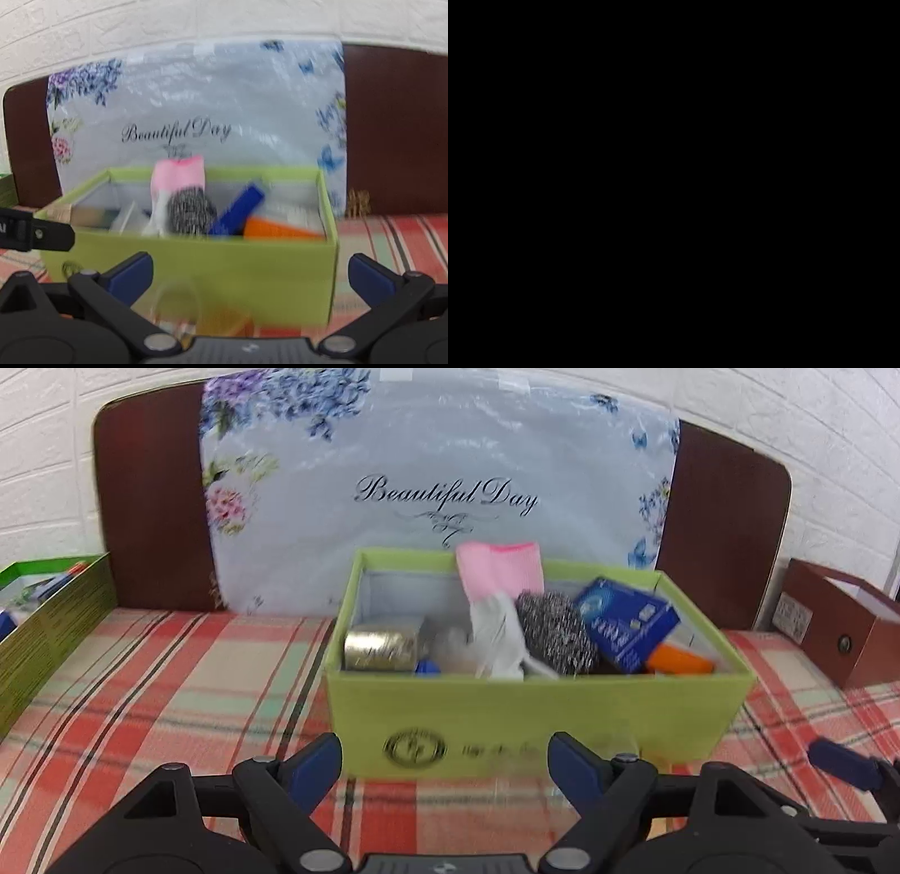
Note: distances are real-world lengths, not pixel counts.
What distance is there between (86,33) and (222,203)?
0.37 metres

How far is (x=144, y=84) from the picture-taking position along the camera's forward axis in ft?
1.38

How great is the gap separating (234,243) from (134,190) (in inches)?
8.98

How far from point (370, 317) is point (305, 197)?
0.935ft

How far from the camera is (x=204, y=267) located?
0.705ft

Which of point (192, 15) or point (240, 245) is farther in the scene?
point (192, 15)

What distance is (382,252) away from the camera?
1.006 ft

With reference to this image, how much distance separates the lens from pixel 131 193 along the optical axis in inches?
15.50

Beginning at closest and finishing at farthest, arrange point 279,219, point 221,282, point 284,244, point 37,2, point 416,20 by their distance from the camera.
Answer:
point 284,244 < point 221,282 < point 279,219 < point 416,20 < point 37,2

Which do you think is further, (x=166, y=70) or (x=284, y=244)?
(x=166, y=70)

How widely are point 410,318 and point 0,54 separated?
30.18 inches

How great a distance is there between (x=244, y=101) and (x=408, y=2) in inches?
11.26

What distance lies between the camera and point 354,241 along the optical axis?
1.111 ft

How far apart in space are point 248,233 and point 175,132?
234 mm

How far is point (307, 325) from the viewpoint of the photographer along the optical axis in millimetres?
221

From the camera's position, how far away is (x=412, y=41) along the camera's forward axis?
13.30 inches

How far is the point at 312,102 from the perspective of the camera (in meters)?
0.38

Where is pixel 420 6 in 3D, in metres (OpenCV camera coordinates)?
(0.277, -0.256, 0.317)

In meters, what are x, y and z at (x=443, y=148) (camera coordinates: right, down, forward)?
(0.310, -0.048, 0.349)

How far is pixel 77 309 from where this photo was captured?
8.0cm

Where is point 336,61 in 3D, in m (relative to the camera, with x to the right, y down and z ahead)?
(0.145, -0.158, 0.356)

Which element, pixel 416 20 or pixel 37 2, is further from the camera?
pixel 37 2

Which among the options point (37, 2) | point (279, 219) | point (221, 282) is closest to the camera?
point (221, 282)
